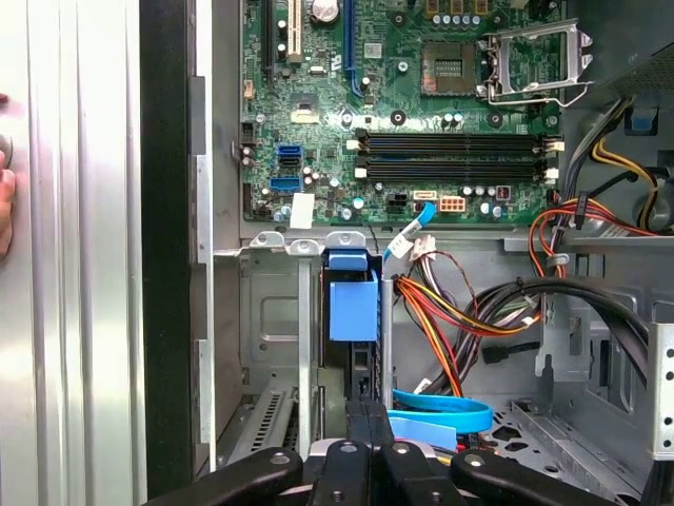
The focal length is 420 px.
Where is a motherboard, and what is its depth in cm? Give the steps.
Position in the image: (369, 115)
Edge pixels: (242, 112), (558, 112)
Size in the image = 558 − 242 = 316 px
Physical size ≈ 24.3 cm
Depth = focal length × physical size ÷ size in the image = 420 × 24.3 ÷ 316 = 32.3 cm
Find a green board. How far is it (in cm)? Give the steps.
Position in the image: (384, 44)
Edge pixels: (243, 112), (557, 112)
Size in the image = 557 − 243 = 314 px
Physical size ≈ 24.1 cm
Depth = focal length × physical size ÷ size in the image = 420 × 24.1 ÷ 314 = 32.2 cm
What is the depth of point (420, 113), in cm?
32.0
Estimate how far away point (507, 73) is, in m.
0.311
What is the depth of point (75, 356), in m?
0.345
